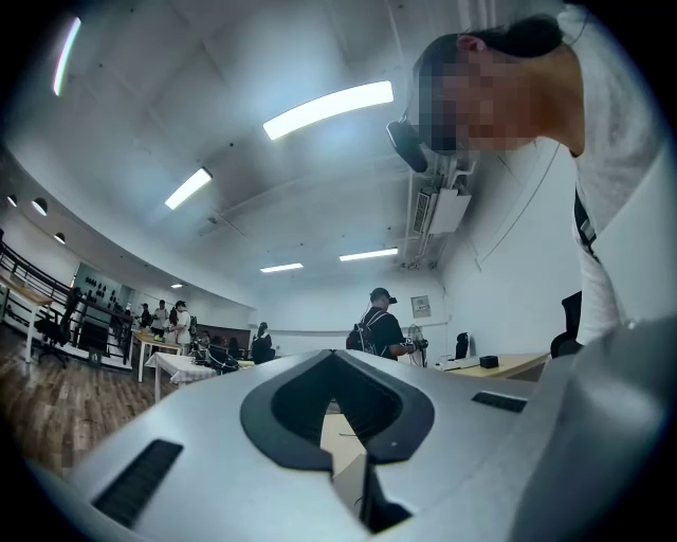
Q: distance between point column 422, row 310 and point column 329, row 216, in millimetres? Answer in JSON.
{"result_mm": 3228}
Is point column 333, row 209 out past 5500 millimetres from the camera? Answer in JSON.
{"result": false}
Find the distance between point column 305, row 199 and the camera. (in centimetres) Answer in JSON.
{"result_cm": 268.3}
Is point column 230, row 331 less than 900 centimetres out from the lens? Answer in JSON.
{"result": true}
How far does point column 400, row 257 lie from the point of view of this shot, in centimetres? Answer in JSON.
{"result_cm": 408.5}
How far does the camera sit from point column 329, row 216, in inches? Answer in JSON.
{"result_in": 120.4}
